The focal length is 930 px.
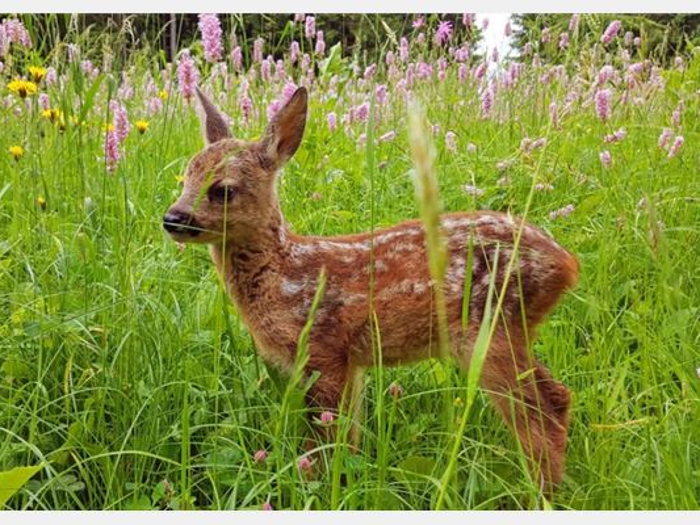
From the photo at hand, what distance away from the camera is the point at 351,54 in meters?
2.34

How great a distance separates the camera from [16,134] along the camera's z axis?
2.22 m

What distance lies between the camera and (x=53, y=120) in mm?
2093

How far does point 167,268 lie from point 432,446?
72 cm

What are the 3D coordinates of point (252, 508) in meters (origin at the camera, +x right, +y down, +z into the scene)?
(-0.16, 0.42, 1.58)

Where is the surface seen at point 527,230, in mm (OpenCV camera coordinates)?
(356, -65, 1882)

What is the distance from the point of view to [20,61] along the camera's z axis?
7.11 feet

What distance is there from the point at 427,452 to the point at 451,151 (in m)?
0.73

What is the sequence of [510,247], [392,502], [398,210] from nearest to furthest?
[392,502]
[510,247]
[398,210]

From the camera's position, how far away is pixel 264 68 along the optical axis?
7.91 ft

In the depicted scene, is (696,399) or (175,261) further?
(175,261)

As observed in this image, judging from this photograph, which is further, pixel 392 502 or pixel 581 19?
pixel 581 19

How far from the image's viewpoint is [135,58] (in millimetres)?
2327

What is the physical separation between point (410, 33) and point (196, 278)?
2.50 feet

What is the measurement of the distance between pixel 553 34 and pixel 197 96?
31.9 inches

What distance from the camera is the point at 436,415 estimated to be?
1.78 m

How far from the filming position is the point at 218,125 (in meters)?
2.05

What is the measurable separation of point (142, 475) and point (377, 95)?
104 cm

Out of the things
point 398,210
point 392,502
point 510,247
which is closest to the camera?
point 392,502

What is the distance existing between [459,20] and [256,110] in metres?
0.59

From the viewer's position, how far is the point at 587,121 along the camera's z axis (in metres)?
2.15

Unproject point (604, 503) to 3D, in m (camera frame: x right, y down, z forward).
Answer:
(0.43, 0.41, 1.59)

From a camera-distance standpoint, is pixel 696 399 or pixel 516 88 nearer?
pixel 696 399
